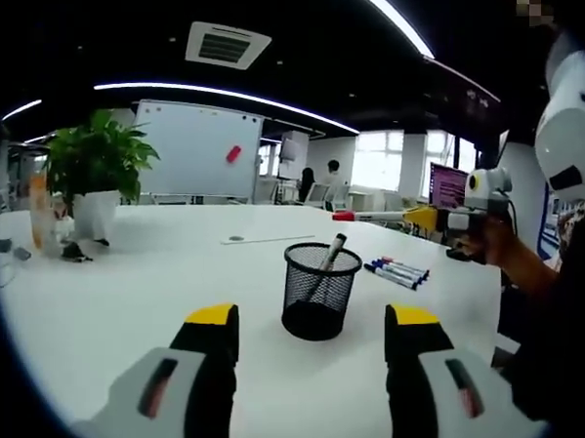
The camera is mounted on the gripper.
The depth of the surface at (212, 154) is 1290 millimeters.
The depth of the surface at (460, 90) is 585 millimeters.
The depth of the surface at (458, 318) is 235 millimeters.
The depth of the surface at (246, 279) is 362 millimeters.
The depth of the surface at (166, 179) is 1151 millimeters.
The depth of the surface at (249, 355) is 188 millimeters.
